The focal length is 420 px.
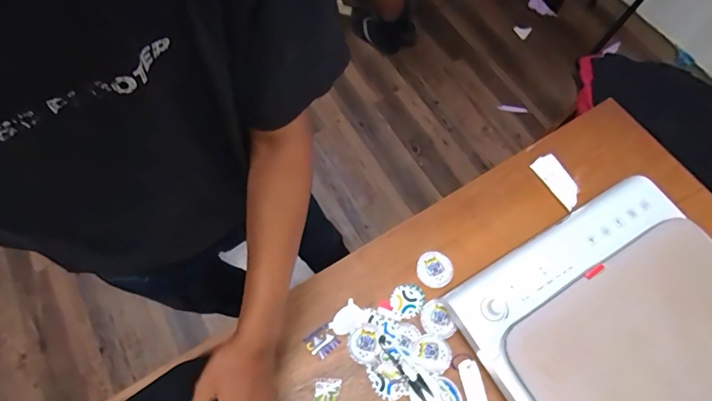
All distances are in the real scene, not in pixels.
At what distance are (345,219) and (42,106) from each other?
138.0cm

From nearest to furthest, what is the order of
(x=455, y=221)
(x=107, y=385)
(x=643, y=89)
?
(x=455, y=221) < (x=643, y=89) < (x=107, y=385)

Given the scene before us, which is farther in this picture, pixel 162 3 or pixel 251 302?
pixel 251 302

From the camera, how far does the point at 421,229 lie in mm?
771

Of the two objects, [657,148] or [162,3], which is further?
[657,148]

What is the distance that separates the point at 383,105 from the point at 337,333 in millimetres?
1304

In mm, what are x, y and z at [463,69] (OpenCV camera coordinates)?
(487, -594, 1904)

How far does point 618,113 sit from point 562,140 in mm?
147

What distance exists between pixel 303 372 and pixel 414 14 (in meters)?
1.806

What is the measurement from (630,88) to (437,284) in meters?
0.911

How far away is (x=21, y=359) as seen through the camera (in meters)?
1.392

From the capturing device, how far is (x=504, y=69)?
189.4 cm

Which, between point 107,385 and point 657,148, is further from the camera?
point 107,385

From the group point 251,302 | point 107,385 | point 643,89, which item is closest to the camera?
point 251,302

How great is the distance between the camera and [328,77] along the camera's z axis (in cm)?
38.5

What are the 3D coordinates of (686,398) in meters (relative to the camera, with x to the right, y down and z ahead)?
(0.460, 0.275, 0.582)

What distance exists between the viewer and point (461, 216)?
79.2 centimetres

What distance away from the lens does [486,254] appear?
75.9 cm

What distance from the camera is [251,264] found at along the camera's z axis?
19.19 inches

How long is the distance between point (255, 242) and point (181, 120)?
0.191 metres

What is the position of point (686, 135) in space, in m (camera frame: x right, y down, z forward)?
(0.902, -0.176, 1.144)

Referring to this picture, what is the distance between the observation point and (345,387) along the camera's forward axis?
0.661 meters

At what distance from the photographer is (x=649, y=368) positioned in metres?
0.599
